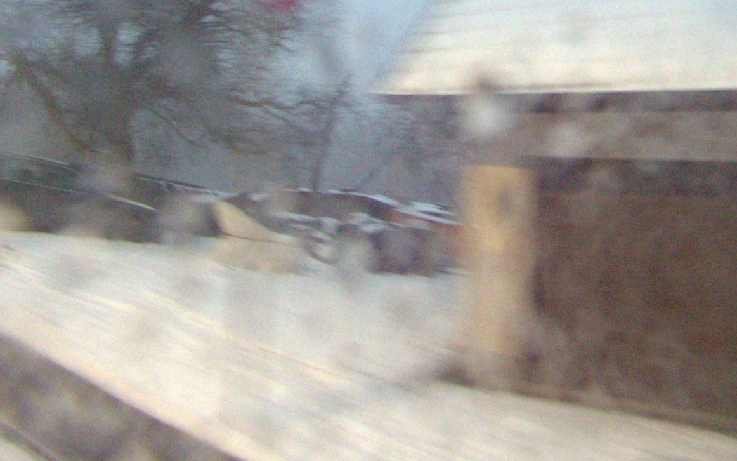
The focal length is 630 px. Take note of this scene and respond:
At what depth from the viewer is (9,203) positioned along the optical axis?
11.3 metres

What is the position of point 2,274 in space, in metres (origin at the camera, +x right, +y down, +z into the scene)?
(-3.67, 0.42, 6.69)

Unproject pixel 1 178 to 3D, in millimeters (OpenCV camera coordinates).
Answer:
(-6248, -873, 11311)

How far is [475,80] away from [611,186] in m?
1.60

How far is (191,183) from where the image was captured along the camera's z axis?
19608 millimetres

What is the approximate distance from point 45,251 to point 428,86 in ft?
19.9

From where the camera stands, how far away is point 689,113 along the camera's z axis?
5.06 m

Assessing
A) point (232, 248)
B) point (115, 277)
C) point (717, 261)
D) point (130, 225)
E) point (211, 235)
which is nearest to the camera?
point (717, 261)

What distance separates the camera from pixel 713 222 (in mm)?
5197

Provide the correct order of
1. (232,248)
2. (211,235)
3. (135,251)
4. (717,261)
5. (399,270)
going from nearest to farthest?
(717,261)
(232,248)
(135,251)
(399,270)
(211,235)

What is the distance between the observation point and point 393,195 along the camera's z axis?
18614 millimetres

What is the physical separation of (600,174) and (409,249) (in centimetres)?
871

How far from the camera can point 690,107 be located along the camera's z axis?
505 cm

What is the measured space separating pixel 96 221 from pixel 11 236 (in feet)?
5.48

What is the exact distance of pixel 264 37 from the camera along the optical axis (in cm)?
356

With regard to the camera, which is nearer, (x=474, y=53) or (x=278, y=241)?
(x=474, y=53)

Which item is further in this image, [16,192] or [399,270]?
[399,270]

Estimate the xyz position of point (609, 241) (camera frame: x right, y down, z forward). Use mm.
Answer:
(2239, 99, 5651)

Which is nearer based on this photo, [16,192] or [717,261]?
[717,261]

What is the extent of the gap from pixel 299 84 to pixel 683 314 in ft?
12.8

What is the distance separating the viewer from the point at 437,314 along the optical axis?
8.54m

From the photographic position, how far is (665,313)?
5381mm

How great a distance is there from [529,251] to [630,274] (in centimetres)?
95
